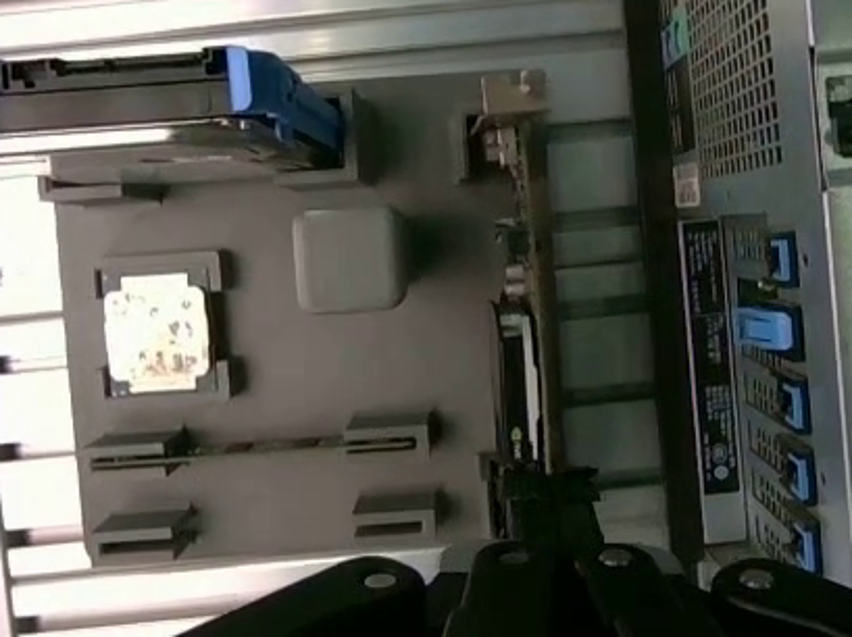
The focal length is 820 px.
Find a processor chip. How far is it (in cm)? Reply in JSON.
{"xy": [159, 338], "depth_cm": 34.7}
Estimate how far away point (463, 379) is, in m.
0.366
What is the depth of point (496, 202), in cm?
36.4
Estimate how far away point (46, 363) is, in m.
0.371
